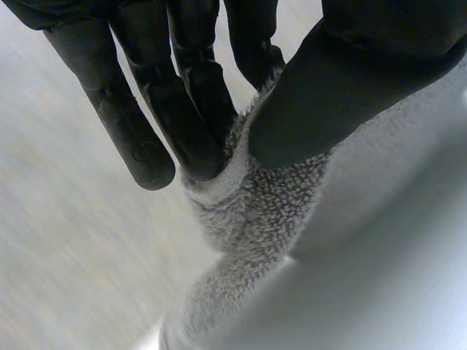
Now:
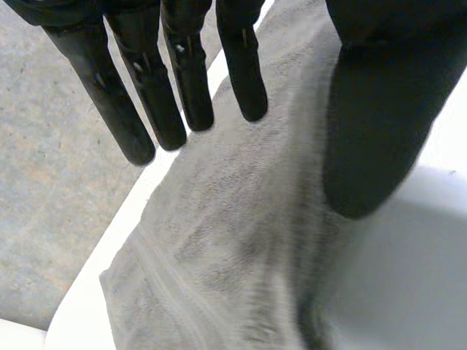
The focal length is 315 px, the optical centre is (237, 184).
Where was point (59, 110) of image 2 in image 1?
[134, 219]
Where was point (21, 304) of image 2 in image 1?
out of view
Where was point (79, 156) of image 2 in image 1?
[138, 263]
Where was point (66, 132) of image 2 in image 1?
[134, 239]
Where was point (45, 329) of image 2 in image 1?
out of view
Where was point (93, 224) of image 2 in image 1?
[130, 332]
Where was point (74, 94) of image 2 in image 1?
[151, 207]
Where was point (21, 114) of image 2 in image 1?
[102, 217]
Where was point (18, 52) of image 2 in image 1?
[118, 166]
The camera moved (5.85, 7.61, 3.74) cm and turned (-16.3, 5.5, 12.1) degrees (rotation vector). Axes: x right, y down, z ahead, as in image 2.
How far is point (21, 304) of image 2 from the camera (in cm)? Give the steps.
Same point in image 1: out of view, so can't triangulate
Depth by eye ≈ 57.3 cm
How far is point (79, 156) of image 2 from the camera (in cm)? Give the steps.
Same point in image 1: (138, 263)
Lens distortion: small
With the camera's turn undone = (138, 263) rotated by (16.3, -5.5, -12.1) degrees = (118, 195)
Shift in x = 118 - 79 = 39 px
Pixels from centre = 118 - 237 = -119 px
Depth = (focal length × move right - pixels from centre × move ahead) / shift = (315 × 5.85 - (-119) × 3.74) / 39 = (1842.75 - (-445.06)) / 39 = 2287.81 / 39 = 58.7 cm
